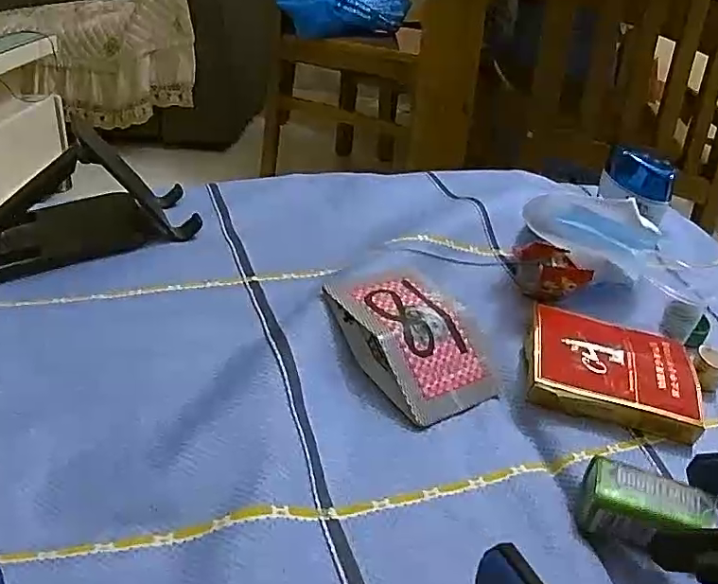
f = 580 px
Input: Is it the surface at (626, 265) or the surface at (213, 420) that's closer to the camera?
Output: surface at (213, 420)
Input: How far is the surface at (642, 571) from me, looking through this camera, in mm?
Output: 192
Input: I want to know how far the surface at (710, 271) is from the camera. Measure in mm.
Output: 432
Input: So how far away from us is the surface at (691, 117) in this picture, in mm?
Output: 849
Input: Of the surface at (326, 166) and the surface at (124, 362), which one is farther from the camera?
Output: surface at (326, 166)
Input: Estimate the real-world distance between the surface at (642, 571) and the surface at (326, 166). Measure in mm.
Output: 1551
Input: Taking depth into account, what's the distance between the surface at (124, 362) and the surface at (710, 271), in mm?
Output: 454
